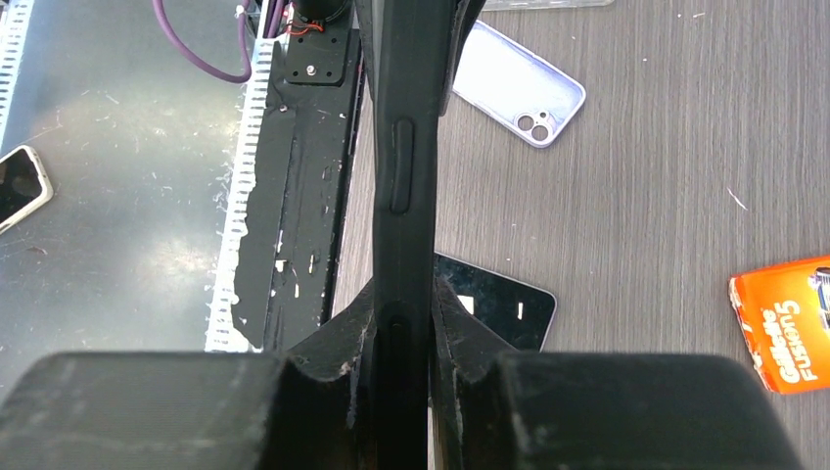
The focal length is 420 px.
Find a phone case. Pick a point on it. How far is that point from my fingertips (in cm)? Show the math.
Where the fingertips would meet: pixel (408, 284), depth ≈ 14.9 cm
Phone case: pixel (508, 82), depth ≈ 43.7 cm
Ahead = object depth − fingertip depth = 43.7 − 14.9 = 28.8 cm
Right of the fingertips ≈ 9.7 cm
Down from the fingertips ≈ -17.6 cm
Total distance = √(ahead² + right² + down²) = √(28.8² + 9.7² + (-17.6)²) = 35.1 cm
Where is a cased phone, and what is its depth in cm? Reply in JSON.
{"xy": [26, 191], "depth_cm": 51.0}
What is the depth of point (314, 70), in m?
0.471
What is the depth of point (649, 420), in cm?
3.2
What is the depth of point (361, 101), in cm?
46.7
